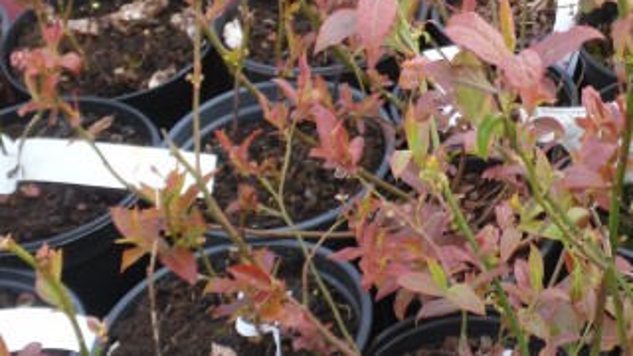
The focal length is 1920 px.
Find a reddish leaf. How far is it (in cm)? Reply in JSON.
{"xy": [564, 44], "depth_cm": 91.9}
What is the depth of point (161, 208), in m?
1.082
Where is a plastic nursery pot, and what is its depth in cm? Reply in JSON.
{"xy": [123, 46], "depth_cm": 151.1}
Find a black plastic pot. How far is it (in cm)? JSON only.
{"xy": [281, 248], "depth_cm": 130.1}
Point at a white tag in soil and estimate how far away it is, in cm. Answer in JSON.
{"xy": [88, 165], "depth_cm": 122.6}
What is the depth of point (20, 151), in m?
1.241
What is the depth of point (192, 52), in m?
1.507
